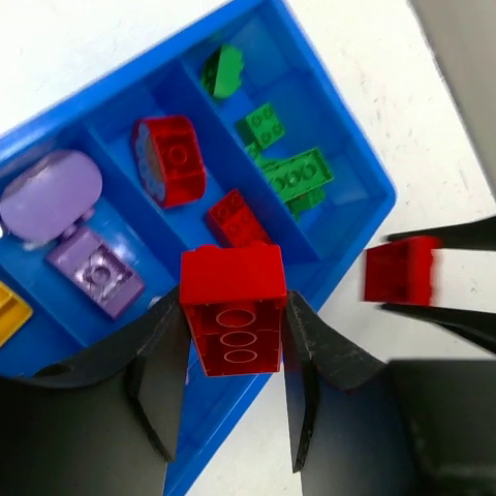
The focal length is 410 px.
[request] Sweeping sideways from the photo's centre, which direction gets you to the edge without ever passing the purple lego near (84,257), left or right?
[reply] right
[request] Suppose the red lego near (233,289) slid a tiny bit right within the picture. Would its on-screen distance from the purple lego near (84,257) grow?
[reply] yes
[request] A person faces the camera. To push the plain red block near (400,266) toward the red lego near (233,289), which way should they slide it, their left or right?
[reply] right
